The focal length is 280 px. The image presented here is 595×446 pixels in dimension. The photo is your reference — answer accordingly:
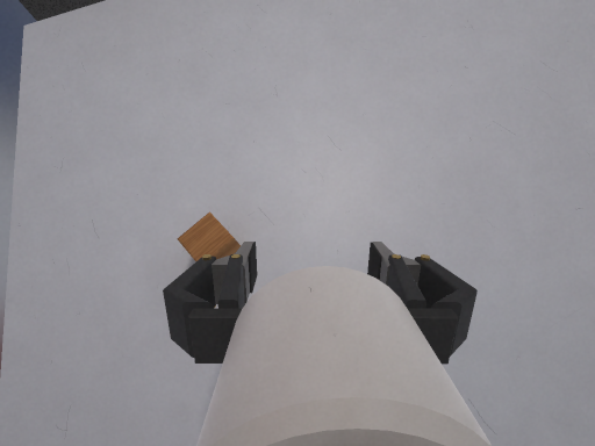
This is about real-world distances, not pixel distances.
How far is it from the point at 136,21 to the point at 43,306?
0.372 m

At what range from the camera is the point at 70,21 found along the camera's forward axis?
395 millimetres

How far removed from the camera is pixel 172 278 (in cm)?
23.4

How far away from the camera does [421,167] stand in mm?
255

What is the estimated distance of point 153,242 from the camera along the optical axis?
24.9cm

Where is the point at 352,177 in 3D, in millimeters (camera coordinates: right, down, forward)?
(50, -42, 257)

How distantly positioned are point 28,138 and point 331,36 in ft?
1.191

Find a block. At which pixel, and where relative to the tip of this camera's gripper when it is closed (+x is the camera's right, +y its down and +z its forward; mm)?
(208, 239), offset (-76, -10, 32)

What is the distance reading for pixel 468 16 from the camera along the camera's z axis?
32.9cm

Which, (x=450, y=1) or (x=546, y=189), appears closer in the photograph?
(x=546, y=189)

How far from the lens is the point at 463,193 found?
0.793ft

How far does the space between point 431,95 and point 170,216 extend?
0.929 feet

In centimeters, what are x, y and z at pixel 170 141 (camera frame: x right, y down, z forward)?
(-13.2, -8.5, 29.3)

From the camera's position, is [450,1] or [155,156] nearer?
[155,156]

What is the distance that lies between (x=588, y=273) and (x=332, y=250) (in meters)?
0.188

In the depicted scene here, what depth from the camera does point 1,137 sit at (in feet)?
5.156

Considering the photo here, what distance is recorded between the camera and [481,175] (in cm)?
24.7

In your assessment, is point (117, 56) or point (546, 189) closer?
point (546, 189)
